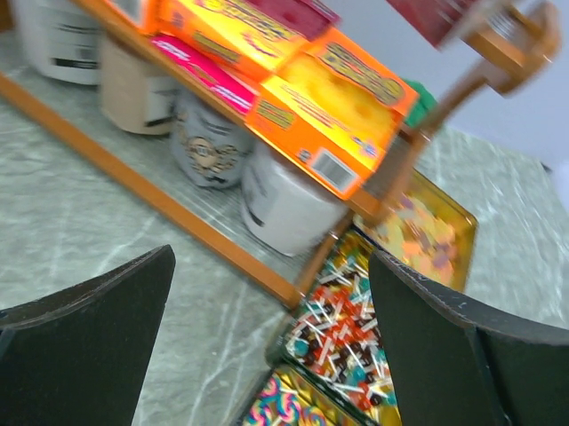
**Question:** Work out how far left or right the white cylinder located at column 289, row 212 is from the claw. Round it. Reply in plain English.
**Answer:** The side offset from the fingertips to the white cylinder located at column 289, row 212 works out to 1 cm to the right.

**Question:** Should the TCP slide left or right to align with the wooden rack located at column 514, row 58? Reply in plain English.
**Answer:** Relative to the end effector, the wooden rack located at column 514, row 58 falls on the right.

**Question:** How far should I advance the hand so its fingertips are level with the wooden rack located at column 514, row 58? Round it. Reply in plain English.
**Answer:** For the fingertips to be even with the wooden rack located at column 514, row 58, the arm must advance 13 cm.

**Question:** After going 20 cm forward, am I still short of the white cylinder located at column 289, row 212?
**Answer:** no

